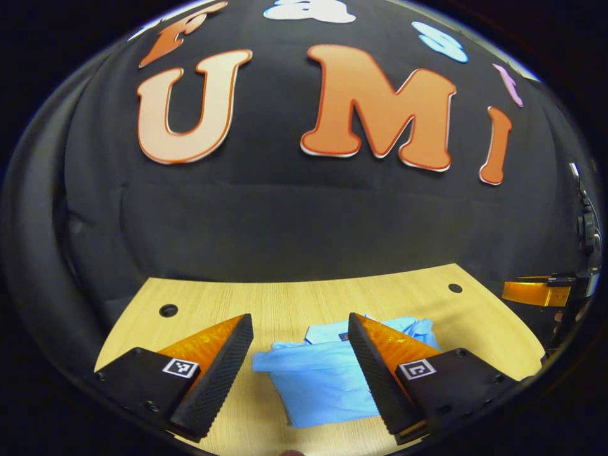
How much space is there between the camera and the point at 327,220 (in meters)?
0.458

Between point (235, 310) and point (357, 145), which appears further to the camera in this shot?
point (235, 310)

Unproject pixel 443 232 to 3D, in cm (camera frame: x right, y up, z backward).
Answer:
(42.4, -1.1, -51.1)

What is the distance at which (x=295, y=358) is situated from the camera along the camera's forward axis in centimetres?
31.2

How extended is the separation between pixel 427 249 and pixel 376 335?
55.9 centimetres

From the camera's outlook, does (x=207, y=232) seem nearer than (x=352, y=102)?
No

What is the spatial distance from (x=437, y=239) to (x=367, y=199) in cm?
30.0

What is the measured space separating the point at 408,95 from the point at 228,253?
62.1 cm

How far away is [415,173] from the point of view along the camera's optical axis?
41.6cm

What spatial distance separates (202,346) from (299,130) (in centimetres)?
40.7

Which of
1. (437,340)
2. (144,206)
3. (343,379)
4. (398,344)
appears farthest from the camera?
(144,206)

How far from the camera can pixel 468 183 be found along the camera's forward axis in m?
0.441

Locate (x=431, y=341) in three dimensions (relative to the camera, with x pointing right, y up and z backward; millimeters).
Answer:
(294, -291, -324)

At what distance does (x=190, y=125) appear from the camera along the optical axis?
1.086 feet

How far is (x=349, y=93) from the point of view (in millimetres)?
323

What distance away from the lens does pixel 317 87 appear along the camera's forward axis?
0.319 meters

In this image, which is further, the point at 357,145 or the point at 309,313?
the point at 309,313

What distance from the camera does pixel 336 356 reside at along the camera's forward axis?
316 millimetres

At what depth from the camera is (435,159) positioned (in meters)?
0.394

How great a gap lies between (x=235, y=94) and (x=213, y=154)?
15.7cm

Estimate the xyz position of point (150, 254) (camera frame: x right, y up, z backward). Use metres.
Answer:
(-0.442, -0.082, -0.458)

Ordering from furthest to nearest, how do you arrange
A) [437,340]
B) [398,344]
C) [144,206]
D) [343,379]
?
[144,206], [437,340], [343,379], [398,344]

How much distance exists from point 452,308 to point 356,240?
1.234 ft
